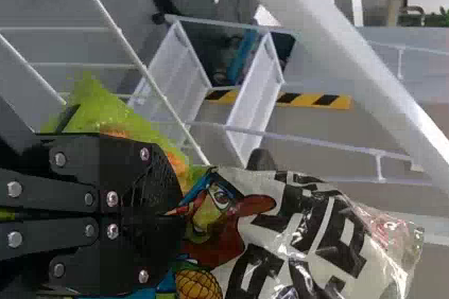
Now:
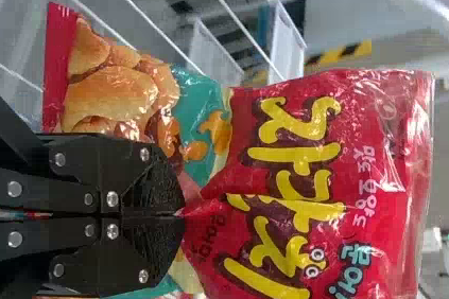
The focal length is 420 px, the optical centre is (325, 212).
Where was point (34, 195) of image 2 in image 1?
on the gripper
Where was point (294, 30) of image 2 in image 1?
[276, 63]
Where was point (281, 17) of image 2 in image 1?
[266, 46]
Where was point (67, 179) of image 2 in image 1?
on the gripper
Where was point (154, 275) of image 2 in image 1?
on the gripper
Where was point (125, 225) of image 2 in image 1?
on the gripper
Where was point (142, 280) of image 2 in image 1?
on the gripper
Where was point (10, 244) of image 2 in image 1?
on the gripper
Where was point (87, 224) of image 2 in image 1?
on the gripper
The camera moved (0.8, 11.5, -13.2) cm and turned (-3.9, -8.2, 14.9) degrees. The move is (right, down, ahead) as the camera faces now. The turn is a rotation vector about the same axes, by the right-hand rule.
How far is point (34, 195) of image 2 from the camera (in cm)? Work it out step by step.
In image 1: it moves with the camera, so can't triangulate
Depth ≈ 10.7 cm
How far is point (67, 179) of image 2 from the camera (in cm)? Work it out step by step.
In image 1: it moves with the camera, so can't triangulate
Depth ≈ 12.0 cm
